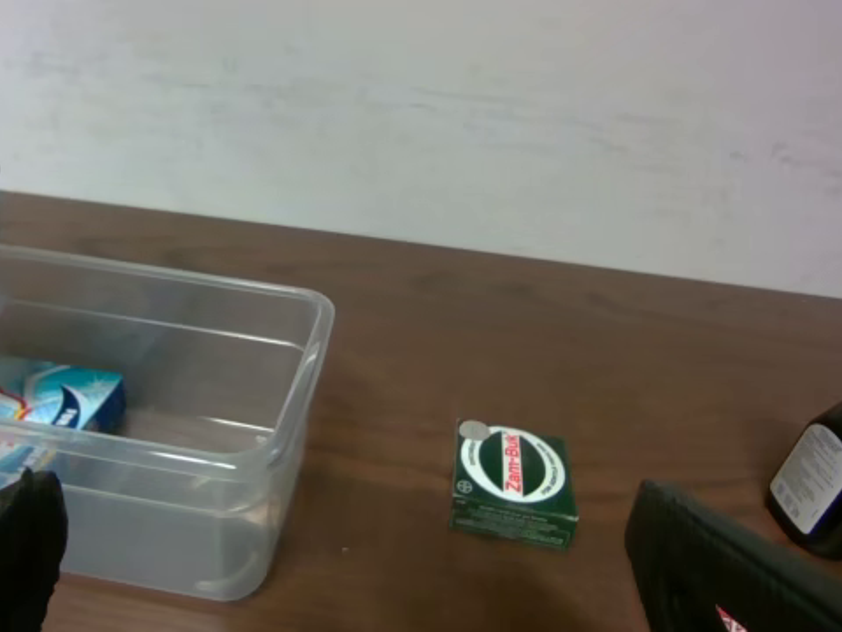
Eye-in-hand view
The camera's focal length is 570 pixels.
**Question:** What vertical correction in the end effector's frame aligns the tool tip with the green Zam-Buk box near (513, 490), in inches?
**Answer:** The TCP, moving up or down in the end effector's frame to center on the green Zam-Buk box near (513, 490), needs to go 5.2 in down.

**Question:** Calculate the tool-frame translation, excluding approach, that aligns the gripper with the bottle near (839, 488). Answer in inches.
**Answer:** The alignment correction needed for the bottle near (839, 488) in the end effector's frame is 9.7 in right and 5.0 in down.

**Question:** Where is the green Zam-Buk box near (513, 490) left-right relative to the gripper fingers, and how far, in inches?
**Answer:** 3.3 in right to line up with the green Zam-Buk box near (513, 490).

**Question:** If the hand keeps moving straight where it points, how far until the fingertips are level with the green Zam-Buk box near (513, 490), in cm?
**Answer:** Roughly 15.6 cm.

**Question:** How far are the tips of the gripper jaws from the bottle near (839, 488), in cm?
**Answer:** Close to 31.6 cm.

